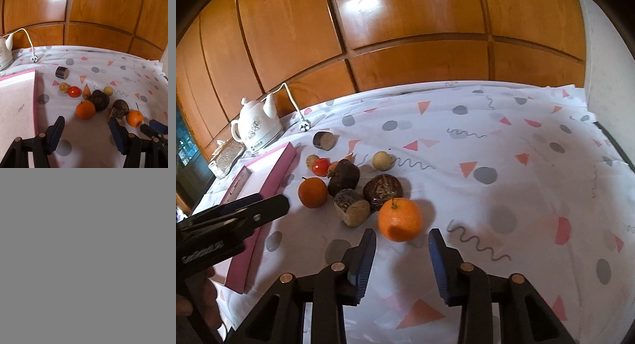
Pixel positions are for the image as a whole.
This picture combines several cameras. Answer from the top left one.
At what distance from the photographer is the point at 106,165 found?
101mm

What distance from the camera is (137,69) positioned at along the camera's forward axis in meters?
0.38

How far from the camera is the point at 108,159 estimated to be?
0.11m

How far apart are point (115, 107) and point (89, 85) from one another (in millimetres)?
100

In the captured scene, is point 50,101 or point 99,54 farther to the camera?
point 99,54

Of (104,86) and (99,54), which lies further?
(99,54)

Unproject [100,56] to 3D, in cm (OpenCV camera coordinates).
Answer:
(7.8, -13.4, 40.8)

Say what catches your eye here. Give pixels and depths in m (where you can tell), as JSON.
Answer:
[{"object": "small carrot", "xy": [86, 92], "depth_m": 0.212}, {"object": "stem", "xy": [137, 107], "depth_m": 0.216}, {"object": "cut dark cylinder", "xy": [61, 72], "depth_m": 0.243}, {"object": "pink-rimmed tray", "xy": [35, 94]}, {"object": "red tomato", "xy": [73, 92], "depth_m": 0.205}]

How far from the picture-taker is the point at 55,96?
0.679 feet

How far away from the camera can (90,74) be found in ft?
0.99

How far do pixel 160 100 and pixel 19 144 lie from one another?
0.41 metres

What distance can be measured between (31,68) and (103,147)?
0.32 metres

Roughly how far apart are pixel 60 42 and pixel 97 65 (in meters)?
0.24

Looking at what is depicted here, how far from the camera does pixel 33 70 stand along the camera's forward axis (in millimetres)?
227

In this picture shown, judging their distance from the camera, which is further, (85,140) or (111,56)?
(111,56)

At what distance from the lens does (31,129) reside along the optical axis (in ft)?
0.43

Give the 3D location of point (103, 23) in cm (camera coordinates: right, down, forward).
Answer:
(9.7, -31.3, 37.2)

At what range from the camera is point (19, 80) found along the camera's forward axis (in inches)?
8.78
